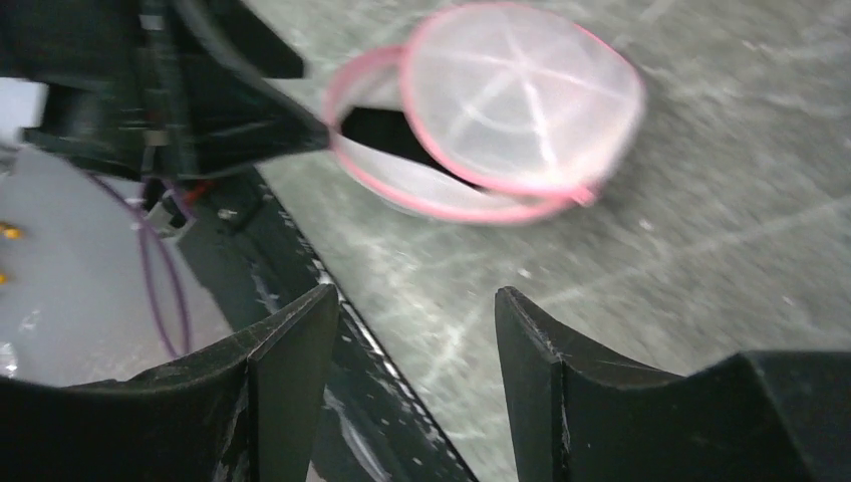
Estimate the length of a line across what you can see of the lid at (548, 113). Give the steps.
Actual size ≈ 15.1 cm
Opposite edges: (405, 52), (626, 147)
Size in the image = √((626 - 405)² + (147 - 52)²) = 241 px
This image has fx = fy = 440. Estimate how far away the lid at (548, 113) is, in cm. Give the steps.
Depth = focal length × actual size / size in the image = 440 × 15.1 / 241 = 27.6 cm
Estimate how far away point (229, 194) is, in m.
0.45
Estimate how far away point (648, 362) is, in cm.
30.5
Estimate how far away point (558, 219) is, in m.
0.34
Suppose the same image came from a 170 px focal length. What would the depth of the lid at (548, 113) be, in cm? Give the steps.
Depth = focal length × actual size / size in the image = 170 × 15.1 / 241 = 10.7 cm
